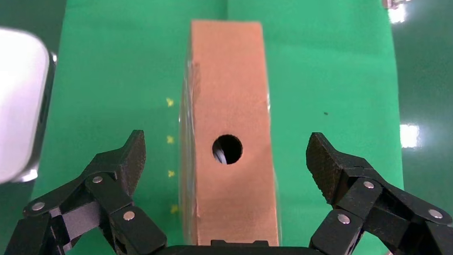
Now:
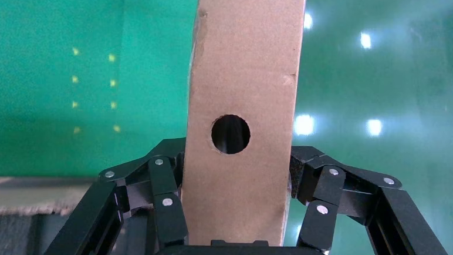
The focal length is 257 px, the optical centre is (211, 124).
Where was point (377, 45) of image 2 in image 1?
out of view
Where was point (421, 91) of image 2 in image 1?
out of view
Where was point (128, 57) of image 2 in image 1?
hidden
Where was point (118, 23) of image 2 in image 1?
hidden
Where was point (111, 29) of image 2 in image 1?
hidden
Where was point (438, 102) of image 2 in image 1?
out of view
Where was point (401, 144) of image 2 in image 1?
out of view
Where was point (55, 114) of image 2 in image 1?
[142, 193]
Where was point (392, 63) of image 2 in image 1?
out of view
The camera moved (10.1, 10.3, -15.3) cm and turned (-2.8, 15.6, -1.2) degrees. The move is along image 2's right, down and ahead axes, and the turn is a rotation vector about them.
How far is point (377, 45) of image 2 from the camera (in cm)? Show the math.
Match in image 1: out of view, so can't triangulate
Estimated depth ≈ 81.5 cm
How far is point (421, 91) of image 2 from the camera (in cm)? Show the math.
Match in image 1: out of view, so can't triangulate
Estimated depth ≈ 86.5 cm
